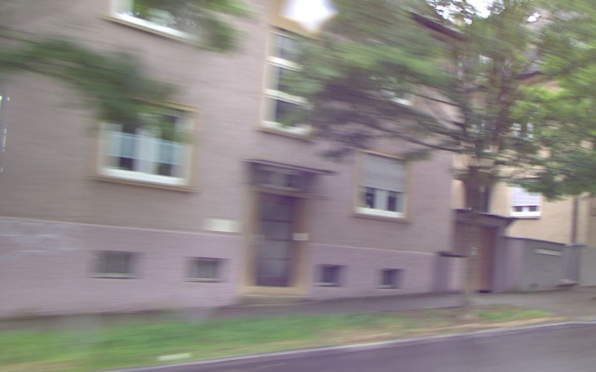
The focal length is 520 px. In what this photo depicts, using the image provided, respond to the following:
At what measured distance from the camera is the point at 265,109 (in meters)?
12.5

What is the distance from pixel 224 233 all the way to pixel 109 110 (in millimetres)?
4857

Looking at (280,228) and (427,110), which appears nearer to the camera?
(427,110)

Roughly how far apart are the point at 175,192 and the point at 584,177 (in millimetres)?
9082

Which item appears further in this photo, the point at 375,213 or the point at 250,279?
the point at 375,213

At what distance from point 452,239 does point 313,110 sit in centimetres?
809

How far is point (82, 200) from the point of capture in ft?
34.0

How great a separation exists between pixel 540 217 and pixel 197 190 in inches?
538

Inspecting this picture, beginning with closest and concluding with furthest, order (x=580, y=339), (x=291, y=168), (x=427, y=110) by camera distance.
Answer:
(x=580, y=339)
(x=427, y=110)
(x=291, y=168)

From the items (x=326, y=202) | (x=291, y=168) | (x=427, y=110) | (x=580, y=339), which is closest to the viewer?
(x=580, y=339)

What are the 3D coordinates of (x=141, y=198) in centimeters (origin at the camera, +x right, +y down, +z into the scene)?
(-314, 25, 1086)

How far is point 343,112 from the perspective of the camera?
9.14m

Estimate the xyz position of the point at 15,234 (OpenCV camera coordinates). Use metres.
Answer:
(-5.01, 0.86, 9.73)

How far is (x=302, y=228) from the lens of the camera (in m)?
12.6

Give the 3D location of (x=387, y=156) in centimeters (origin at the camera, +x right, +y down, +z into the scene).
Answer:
(244, -77, 1408)

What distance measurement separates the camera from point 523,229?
19.5 m

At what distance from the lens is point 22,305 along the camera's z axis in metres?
9.70

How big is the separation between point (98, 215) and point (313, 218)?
485 cm

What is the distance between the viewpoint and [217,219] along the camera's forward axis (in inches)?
457

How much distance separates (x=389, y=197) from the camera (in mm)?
15592

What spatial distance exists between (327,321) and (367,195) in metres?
8.21

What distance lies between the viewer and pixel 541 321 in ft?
31.6

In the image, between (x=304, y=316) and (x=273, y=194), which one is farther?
(x=273, y=194)
